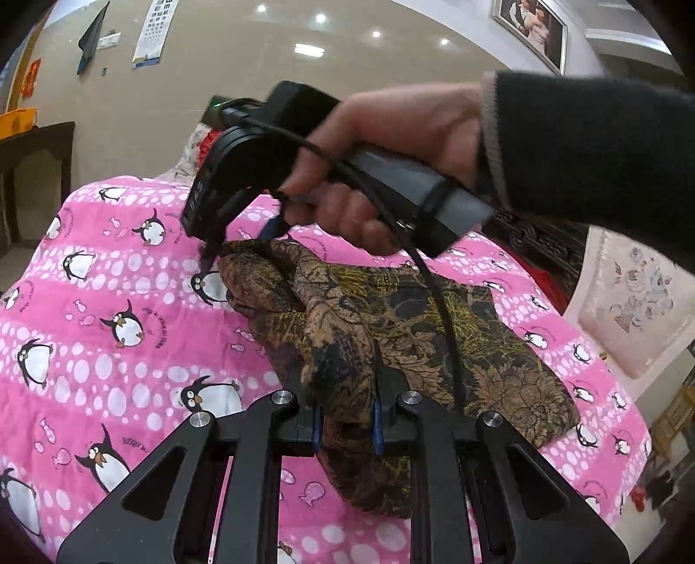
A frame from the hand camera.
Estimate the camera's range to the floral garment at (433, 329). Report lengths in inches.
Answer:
Roughly 12.2in from the viewpoint.
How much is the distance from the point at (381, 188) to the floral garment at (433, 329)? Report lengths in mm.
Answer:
About 221mm.
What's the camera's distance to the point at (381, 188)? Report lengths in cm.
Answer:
Its depth is about 13.8cm.
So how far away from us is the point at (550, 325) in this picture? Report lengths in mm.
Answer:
Looks like 395mm.
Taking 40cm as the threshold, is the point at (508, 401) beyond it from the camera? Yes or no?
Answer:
No.
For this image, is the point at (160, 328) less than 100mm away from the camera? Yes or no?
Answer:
No.
